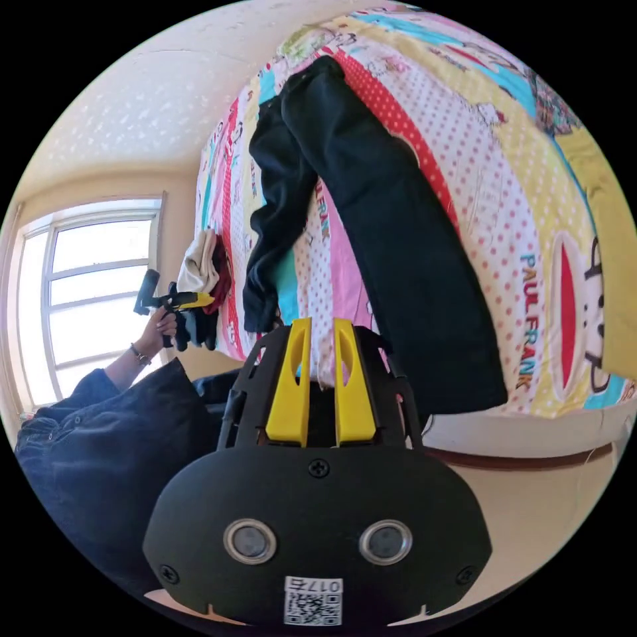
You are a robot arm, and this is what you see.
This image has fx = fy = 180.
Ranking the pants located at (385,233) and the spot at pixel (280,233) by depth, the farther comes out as the spot at pixel (280,233).
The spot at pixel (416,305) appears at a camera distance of 9.0 in.
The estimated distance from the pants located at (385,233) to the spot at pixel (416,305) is 4.5 in.
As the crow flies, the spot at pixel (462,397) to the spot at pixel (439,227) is 8.9 in.
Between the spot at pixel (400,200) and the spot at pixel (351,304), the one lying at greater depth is the spot at pixel (351,304).
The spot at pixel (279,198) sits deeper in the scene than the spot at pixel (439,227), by 8.5 in.
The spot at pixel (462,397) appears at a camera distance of 7.6 in.
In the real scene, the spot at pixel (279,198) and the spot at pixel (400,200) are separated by 12.8 in, point to point.
